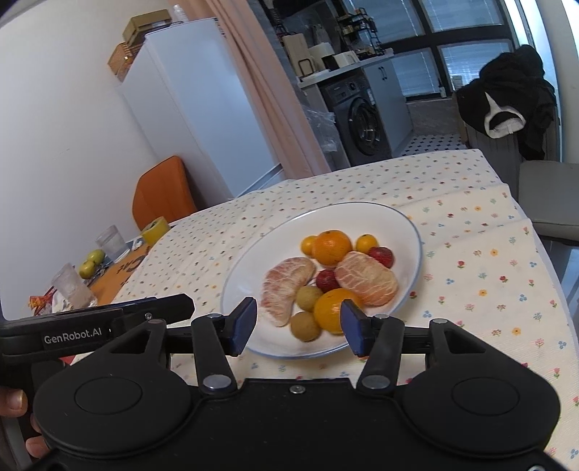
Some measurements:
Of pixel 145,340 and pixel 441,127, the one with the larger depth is pixel 441,127.
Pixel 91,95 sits 39.0 inches from the camera.
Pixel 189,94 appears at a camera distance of 36.4 inches.
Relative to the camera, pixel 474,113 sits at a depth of 31.0 inches.
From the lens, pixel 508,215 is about 9.2 inches away.
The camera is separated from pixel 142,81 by 37.2 inches.
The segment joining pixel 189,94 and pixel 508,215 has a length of 44.1 inches.
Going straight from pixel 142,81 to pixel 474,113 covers 56.5 inches.
